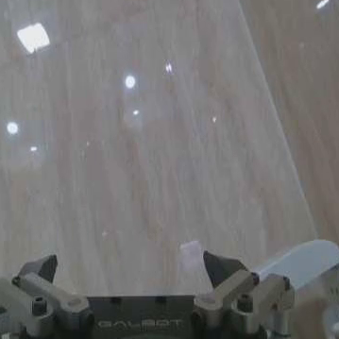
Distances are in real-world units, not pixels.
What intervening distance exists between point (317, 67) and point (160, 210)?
0.285 meters

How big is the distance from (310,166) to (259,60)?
201mm

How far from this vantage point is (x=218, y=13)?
2.223 ft

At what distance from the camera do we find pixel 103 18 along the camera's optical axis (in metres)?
0.690

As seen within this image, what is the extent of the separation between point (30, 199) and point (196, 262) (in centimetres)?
32.4

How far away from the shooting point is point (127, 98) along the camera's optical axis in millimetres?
623

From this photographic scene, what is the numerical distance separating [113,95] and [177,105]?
134 millimetres

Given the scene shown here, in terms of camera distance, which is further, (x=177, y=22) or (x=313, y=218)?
(x=177, y=22)

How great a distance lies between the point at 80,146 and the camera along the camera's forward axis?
0.591m

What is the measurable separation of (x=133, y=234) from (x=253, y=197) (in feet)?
0.693

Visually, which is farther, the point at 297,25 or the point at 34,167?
the point at 34,167

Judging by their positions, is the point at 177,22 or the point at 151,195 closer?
the point at 151,195

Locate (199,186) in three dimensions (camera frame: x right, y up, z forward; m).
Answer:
(0.051, -0.024, 0.557)

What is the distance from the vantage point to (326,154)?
457mm

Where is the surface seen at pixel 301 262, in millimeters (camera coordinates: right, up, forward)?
(166, -89, 417)

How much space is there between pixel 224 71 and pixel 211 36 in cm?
7.1

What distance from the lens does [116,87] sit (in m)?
0.633

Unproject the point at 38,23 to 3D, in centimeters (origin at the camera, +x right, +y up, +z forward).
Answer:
(-31.4, 26.4, 68.9)

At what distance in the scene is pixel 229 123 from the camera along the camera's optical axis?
0.596m

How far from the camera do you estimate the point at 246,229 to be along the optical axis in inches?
20.87

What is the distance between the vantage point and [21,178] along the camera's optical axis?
0.572 m
